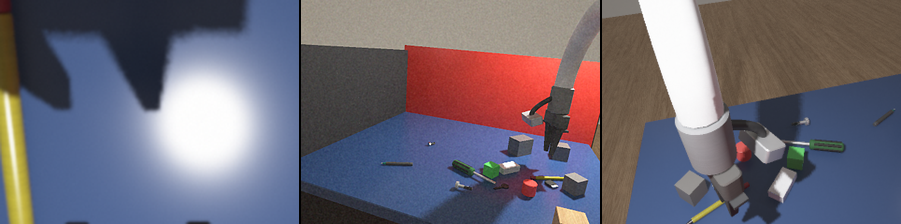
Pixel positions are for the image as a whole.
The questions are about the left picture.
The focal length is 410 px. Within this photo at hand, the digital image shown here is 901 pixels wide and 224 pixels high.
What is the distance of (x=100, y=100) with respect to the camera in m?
0.159

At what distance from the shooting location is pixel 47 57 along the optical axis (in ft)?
0.506

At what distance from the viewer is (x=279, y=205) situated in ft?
0.573

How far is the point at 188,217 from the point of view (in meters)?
0.176

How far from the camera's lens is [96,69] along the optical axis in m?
0.156

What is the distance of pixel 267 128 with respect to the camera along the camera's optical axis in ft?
0.536

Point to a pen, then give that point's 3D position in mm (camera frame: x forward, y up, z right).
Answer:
(9, 116), at (151, -2, -52)

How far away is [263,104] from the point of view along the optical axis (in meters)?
0.160
